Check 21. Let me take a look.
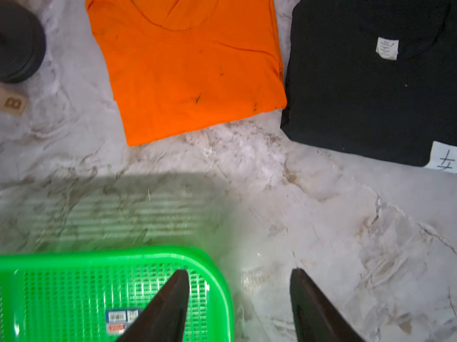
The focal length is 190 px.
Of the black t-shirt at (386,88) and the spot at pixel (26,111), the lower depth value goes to the black t-shirt at (386,88).
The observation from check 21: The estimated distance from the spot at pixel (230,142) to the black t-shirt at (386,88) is 22.9 cm.
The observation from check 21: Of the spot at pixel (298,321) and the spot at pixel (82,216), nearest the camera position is the spot at pixel (298,321).
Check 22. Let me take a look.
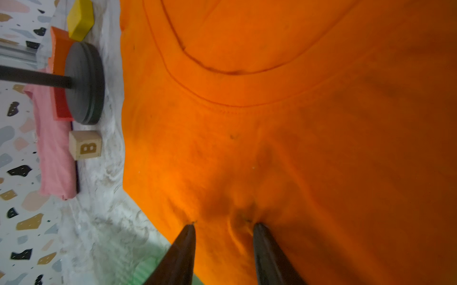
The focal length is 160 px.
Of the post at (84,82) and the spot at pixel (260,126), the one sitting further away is the post at (84,82).
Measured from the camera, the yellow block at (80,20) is 21.4 cm away.
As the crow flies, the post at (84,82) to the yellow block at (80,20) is 7.9 cm.
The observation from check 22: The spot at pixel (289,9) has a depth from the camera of 7.0 cm.
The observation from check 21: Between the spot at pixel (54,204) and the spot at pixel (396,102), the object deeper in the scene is the spot at pixel (54,204).
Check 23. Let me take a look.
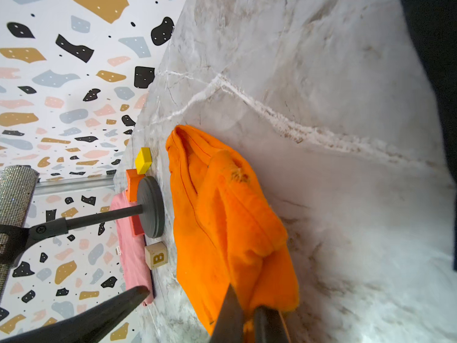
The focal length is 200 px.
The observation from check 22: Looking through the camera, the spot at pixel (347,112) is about 6.3 cm away.
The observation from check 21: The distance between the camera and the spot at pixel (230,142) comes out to 29.1 cm.
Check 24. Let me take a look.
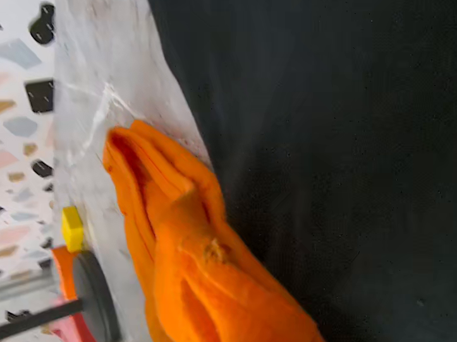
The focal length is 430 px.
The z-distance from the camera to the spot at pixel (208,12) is 16.0 cm.
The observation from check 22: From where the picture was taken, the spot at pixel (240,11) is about 8.2 cm away.
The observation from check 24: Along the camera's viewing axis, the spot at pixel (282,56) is 12.6 cm out.
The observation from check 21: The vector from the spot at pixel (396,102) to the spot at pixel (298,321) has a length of 30.3 cm.
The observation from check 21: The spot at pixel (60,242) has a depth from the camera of 31.3 cm.
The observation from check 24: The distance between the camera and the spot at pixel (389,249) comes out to 9.3 cm.
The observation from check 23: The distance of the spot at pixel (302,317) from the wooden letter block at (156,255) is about 28.9 cm.
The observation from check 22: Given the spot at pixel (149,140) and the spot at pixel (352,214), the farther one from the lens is the spot at pixel (149,140).
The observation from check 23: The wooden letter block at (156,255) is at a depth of 37.3 cm.
